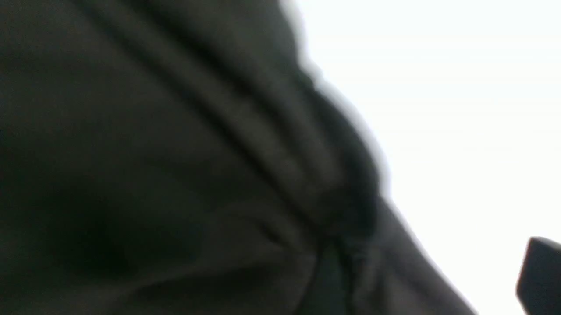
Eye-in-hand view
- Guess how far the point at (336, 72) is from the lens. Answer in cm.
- 22 centimetres.
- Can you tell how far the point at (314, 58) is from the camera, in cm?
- About 21 centimetres.
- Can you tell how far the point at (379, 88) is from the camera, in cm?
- Looks like 23 centimetres.
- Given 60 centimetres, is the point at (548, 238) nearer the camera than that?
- Yes
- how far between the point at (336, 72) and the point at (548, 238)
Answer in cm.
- I'd say 20 centimetres.
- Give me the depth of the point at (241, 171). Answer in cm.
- Around 20 centimetres.
